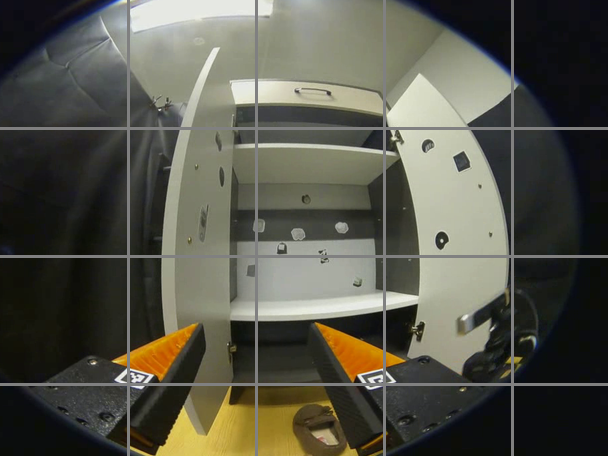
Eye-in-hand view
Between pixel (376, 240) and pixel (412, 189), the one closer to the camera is pixel (412, 189).
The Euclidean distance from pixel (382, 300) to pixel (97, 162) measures 968 mm.
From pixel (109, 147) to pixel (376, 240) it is 1024 mm.
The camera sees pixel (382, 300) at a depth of 501 mm.
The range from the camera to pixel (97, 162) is 405 mm.
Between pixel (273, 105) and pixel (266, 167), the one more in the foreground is pixel (273, 105).
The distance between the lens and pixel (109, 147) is 455 mm.
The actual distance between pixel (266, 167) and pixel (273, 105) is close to 215 mm.
